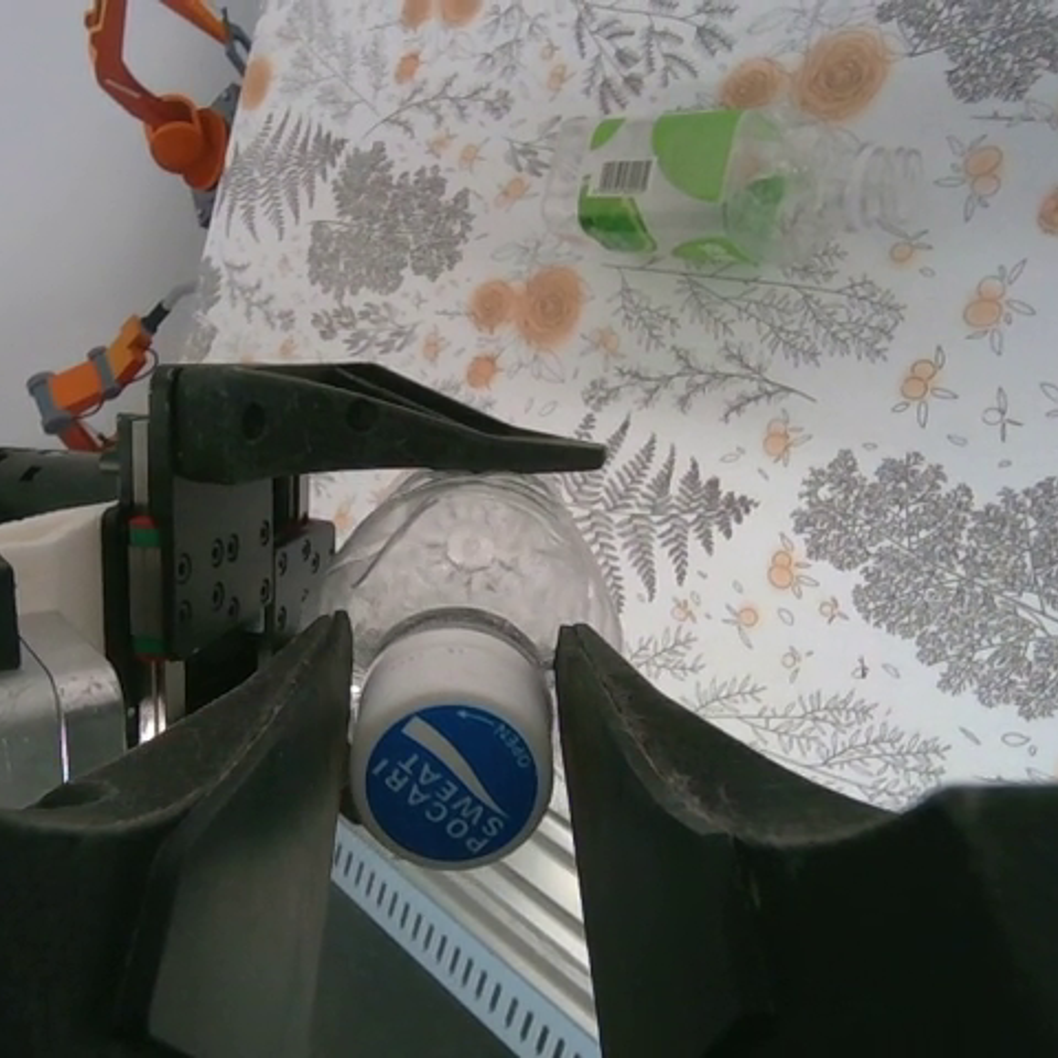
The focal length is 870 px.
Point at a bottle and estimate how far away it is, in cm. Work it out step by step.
Location: (710, 188)
Opposite edges: (731, 111), (731, 263)
Size in pixels = 263 - 111 = 152 px
Physical size ≈ 6.3 cm
Distance from the camera = focal length · physical size / size in pixels = 870 · 6.3 / 152 = 36.1 cm
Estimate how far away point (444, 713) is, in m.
0.119
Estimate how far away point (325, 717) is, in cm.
11.4
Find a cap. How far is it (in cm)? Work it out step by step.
Location: (450, 739)
Opposite edges: (451, 627), (451, 867)
Size in pixels = 867 - 627 = 240 px
Physical size ≈ 3.4 cm
Distance from the camera = focal length · physical size / size in pixels = 870 · 3.4 / 240 = 12.3 cm
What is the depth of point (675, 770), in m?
0.083
